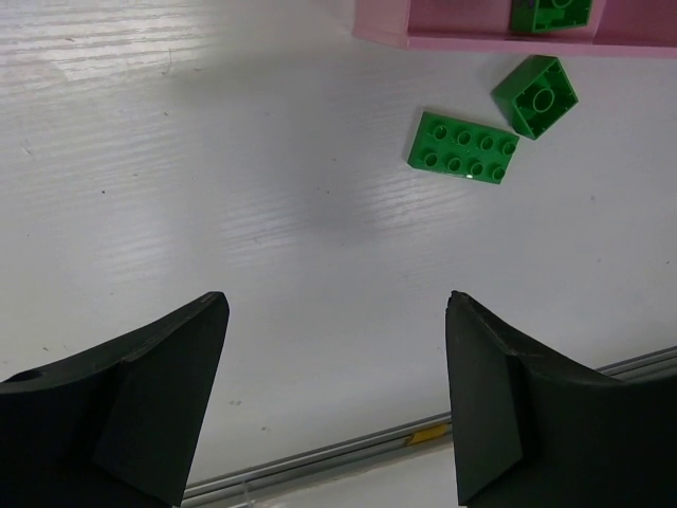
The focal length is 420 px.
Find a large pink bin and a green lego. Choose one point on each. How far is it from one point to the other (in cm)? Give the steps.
Large pink bin: at (626, 26), depth: about 23.0 cm
Green lego: at (455, 147), depth: about 24.3 cm
Gap in the image plane: about 11.3 cm
Depth gap = 24.3 - 23.0 = 1.3 cm
Straight-line distance = sqrt(gap in the image plane^2 + depth gap^2) = sqrt(11.3^2 + 1.3^2) = 11.4 cm
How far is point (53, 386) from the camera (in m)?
0.068
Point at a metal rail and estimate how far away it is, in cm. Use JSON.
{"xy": [252, 484], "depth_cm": 37.7}
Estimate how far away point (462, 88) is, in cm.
23.7
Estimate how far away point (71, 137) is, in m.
0.202
